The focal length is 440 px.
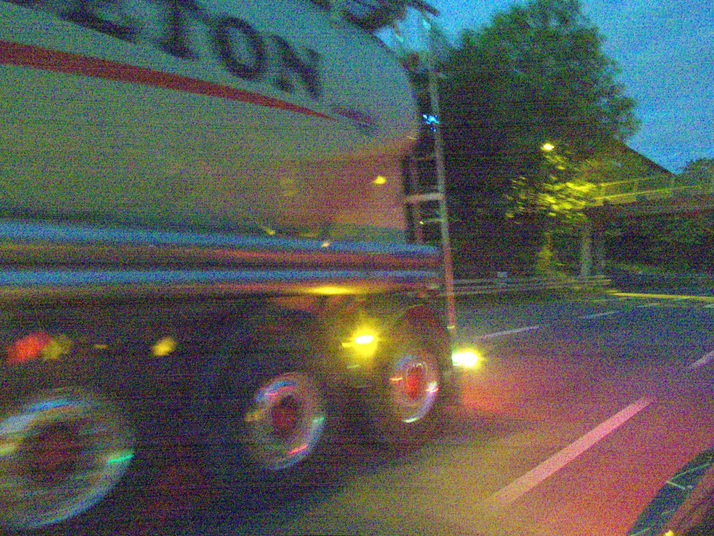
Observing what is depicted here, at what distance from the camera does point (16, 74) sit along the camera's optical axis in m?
1.79

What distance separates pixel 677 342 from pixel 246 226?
9.70 meters

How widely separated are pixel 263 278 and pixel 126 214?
0.83m

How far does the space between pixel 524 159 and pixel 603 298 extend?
26.5 feet

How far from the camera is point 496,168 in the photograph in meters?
18.4

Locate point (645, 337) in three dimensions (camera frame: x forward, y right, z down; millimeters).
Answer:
(9867, 6053, 1405)

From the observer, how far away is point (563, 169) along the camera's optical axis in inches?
1004

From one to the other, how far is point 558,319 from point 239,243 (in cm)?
1260

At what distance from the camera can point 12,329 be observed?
220 cm

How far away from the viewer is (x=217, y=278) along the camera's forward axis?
2474 mm

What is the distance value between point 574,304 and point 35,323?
19460 mm

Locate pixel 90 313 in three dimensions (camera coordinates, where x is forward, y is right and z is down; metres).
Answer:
(2.46, -1.54, 0.25)

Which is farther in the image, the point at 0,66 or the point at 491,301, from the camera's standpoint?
the point at 491,301

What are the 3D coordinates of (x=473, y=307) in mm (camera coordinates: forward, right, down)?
(16277, 4147, 1370)

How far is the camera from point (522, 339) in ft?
30.9

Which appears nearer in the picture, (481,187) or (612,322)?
(612,322)

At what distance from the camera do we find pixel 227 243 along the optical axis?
98.6 inches

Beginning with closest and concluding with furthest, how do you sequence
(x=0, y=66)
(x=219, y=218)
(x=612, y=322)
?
(x=0, y=66) → (x=219, y=218) → (x=612, y=322)

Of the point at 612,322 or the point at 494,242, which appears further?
the point at 494,242

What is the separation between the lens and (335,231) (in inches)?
141

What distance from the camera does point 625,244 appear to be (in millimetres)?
59034

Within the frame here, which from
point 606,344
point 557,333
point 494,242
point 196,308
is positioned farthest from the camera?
point 494,242

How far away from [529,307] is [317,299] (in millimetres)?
15145
